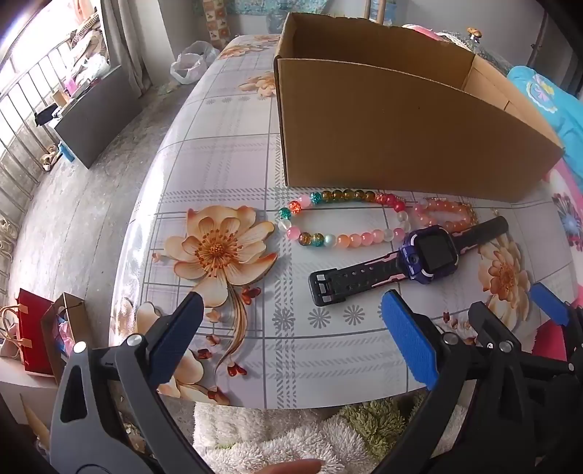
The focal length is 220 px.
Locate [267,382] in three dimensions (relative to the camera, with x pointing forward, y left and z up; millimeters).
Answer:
(126, 17, -102)

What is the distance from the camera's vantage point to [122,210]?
29.84 inches

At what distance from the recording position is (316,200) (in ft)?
0.612

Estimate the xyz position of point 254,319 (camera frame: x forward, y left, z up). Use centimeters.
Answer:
(14.6, 2.7, -6.1)

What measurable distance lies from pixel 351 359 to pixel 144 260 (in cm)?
18.5

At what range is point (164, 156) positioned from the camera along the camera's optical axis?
0.222m

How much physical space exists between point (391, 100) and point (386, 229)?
10.2 centimetres

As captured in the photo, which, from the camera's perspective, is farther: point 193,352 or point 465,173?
point 465,173

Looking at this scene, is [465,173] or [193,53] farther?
[193,53]

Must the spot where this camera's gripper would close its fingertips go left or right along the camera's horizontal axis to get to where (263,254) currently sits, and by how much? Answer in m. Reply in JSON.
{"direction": "left", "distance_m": 0.022}

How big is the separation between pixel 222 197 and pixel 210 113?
146 mm

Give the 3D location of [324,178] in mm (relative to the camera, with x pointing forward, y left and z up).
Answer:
(191, -28, 47)

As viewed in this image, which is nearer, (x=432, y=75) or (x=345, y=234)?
(x=345, y=234)

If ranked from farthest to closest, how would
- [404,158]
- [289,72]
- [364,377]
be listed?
[404,158] → [364,377] → [289,72]

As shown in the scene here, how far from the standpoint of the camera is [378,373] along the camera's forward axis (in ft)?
0.414

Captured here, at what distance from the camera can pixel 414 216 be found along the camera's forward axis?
0.595 feet

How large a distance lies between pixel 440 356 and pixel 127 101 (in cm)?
169.8

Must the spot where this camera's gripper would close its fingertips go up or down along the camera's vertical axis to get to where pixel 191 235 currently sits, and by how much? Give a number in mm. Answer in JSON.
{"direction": "up", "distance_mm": 32}

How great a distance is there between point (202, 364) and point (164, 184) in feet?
0.573

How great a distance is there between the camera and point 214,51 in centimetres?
115.5

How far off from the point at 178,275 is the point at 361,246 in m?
0.147

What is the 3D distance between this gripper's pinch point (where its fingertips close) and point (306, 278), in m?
0.031

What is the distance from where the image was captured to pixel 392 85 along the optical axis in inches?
4.12

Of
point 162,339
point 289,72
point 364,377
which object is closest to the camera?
point 162,339

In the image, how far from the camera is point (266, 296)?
153 millimetres

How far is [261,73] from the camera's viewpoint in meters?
0.306

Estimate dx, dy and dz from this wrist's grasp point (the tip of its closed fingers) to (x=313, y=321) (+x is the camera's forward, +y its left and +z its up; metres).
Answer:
(0.015, -0.014, -0.027)
